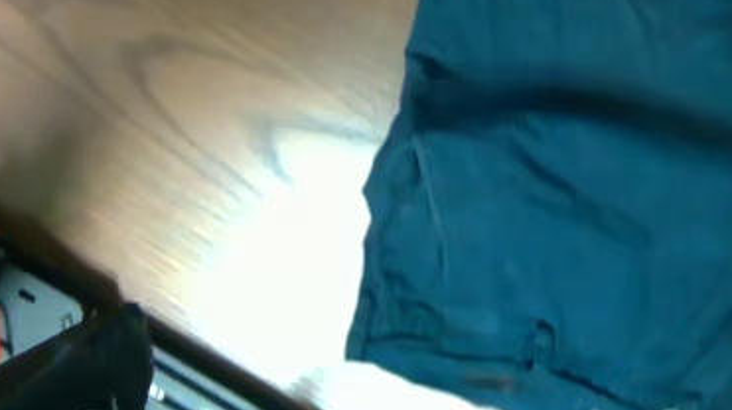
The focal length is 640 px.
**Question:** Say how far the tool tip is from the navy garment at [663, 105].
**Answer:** 33.0cm

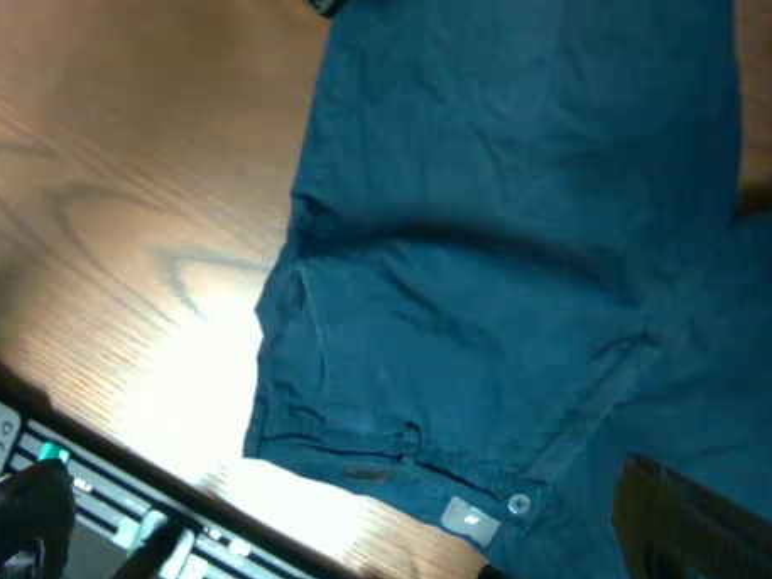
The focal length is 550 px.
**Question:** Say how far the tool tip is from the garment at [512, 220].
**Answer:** 33.9cm

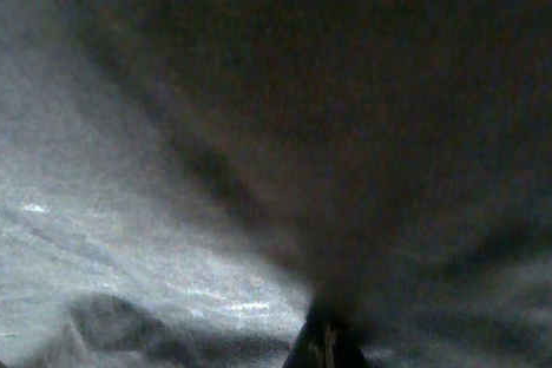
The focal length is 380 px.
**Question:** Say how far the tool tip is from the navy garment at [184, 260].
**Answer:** 4.2cm

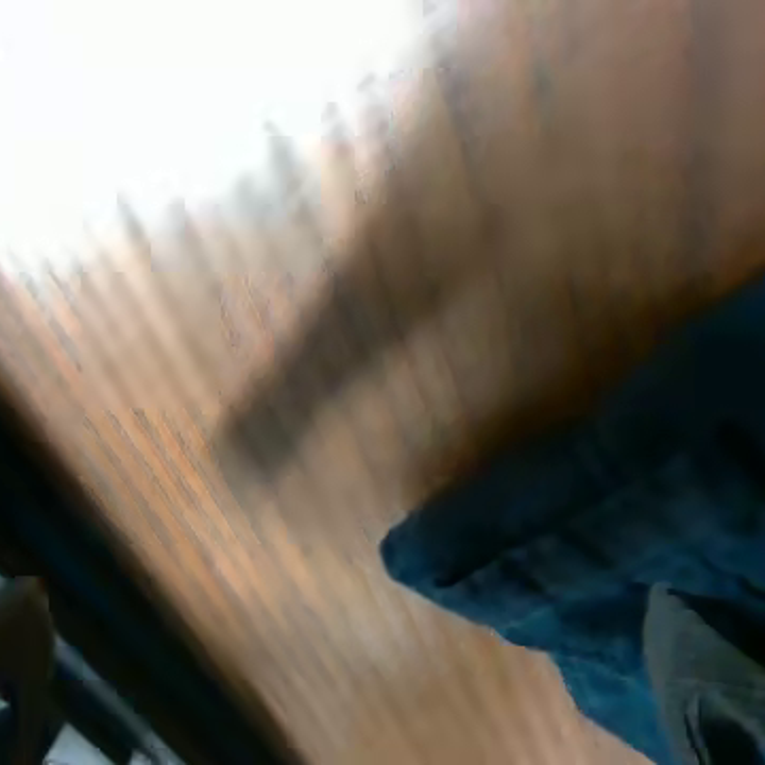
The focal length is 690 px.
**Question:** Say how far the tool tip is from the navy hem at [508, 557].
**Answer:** 2.5cm

